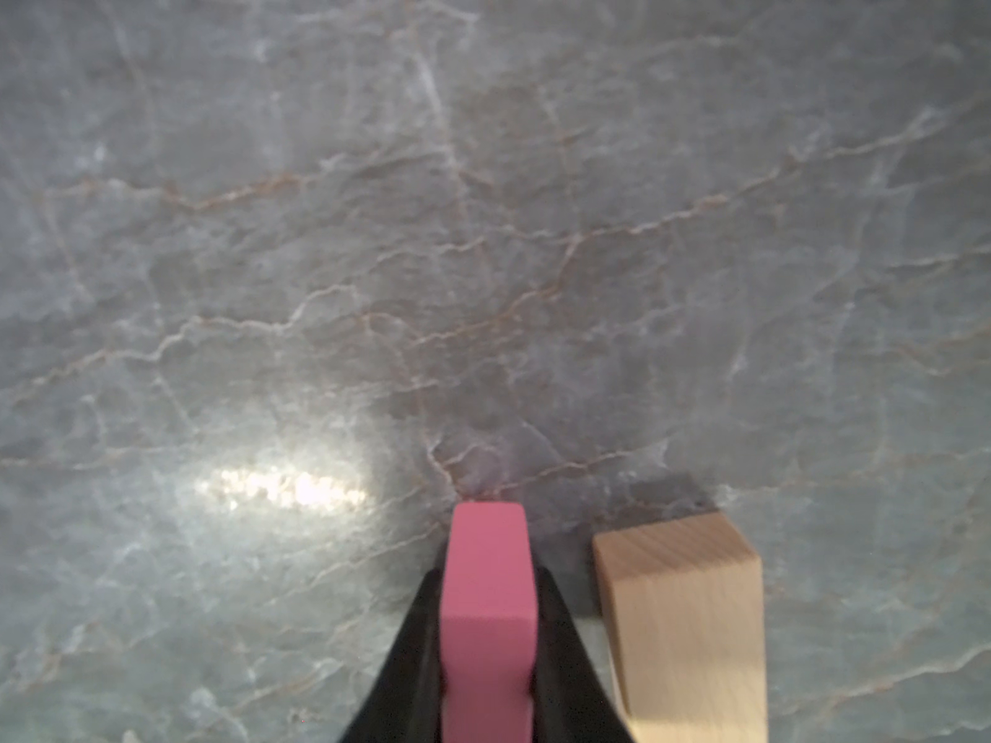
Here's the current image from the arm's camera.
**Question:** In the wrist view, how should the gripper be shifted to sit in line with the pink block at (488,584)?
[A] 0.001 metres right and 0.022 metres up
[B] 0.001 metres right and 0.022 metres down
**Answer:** [A] 0.001 metres right and 0.022 metres up

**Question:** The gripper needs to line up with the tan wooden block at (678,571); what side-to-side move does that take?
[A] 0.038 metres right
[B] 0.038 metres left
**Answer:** [A] 0.038 metres right

